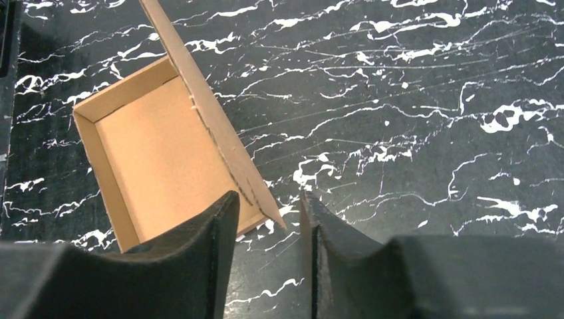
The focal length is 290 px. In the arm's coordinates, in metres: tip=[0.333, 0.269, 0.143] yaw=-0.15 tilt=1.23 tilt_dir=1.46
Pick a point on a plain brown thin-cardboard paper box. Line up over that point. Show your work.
Plain brown thin-cardboard paper box: at (169, 159)
Spot straight below the gripper: (286, 228)
Gap right in the picture ≈ -0.121 m
Gap up in the picture ≈ 0.074 m
Picture right, in the arm's axes = (cos(yaw), sin(yaw)) = (cos(-0.15), sin(-0.15)) = (0.989, -0.149)
Picture up, in the arm's axes = (-sin(yaw), cos(yaw)) = (0.149, 0.989)
Move = gap right × picture right + gap up × picture up = -0.121 × (0.989, -0.149) + 0.074 × (0.149, 0.989) = (-0.109, 0.091) m
Goal = tip + move = (0.333, 0.269) + (-0.109, 0.091) = (0.224, 0.360) m
Length of the move = √((-0.109)² + 0.091²) = 0.142 m
Already lined up (within 0.02 m)? 0.142 ≥ 0.02, so no
